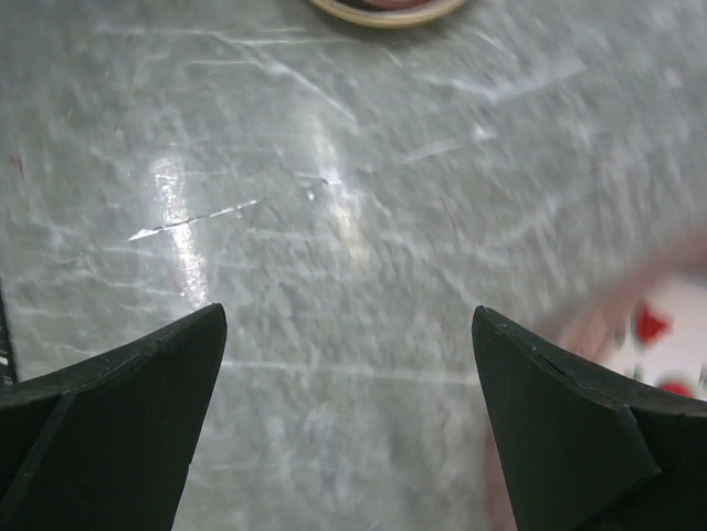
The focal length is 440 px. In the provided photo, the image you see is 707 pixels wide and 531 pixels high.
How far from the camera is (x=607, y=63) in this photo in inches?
15.92

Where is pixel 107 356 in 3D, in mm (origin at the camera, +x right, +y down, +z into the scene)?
(-58, 21, 98)

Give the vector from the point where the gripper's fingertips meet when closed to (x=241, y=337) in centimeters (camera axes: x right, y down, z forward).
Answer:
(-9.0, 4.0, 19.4)

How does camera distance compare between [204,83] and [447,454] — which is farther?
[204,83]

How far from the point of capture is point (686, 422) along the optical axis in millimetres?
53

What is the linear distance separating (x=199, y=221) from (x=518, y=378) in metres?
0.31

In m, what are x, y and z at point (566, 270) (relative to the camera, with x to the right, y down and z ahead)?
(0.174, 0.006, 0.368)

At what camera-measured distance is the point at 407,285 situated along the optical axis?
0.36 meters

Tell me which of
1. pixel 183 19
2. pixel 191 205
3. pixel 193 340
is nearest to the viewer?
pixel 193 340

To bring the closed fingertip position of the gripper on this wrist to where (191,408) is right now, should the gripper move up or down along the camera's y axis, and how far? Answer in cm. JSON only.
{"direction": "down", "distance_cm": 2.3}

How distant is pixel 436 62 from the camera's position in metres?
0.39

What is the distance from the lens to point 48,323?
336 millimetres

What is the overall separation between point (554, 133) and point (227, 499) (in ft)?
1.33

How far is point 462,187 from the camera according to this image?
37.5 cm

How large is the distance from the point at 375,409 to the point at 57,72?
15.45 inches

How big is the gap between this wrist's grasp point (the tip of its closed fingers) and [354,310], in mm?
203

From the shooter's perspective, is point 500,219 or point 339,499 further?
point 500,219

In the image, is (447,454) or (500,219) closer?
(447,454)

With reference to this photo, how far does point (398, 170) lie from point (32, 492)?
0.34m

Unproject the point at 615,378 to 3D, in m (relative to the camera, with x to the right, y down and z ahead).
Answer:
(0.051, 0.023, 0.087)

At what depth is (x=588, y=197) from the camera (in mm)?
380

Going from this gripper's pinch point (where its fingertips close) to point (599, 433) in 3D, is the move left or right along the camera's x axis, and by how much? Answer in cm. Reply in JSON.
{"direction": "right", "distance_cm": 4.4}

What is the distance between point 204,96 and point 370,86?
145 millimetres

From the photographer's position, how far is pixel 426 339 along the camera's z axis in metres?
0.35

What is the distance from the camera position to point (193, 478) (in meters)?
0.32

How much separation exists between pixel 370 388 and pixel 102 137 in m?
0.31

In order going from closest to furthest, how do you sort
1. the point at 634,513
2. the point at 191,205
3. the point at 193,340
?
the point at 634,513 < the point at 193,340 < the point at 191,205
